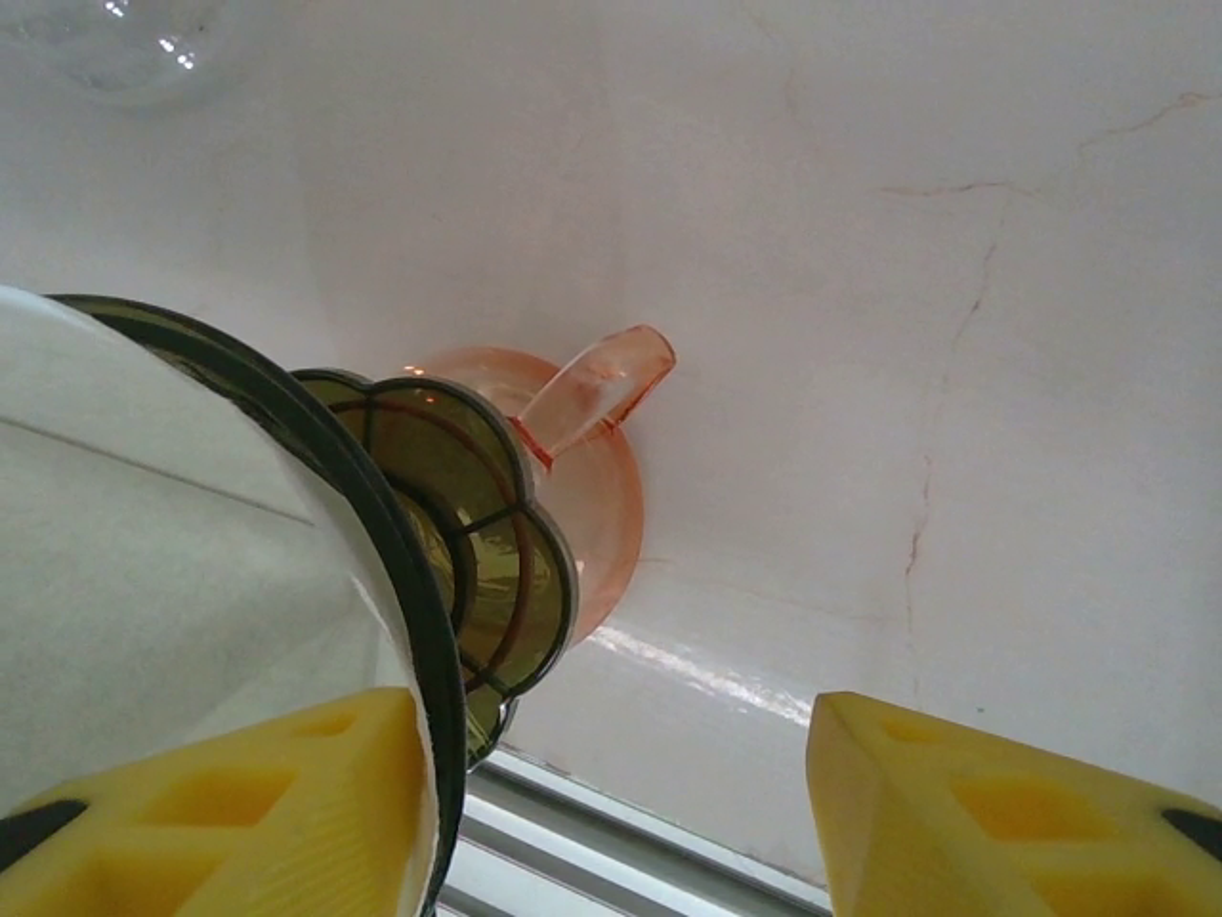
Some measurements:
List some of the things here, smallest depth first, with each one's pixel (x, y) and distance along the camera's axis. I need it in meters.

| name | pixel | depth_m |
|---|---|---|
| clear glass | [569, 419] | 0.177 |
| clear glass | [119, 52] | 0.266 |

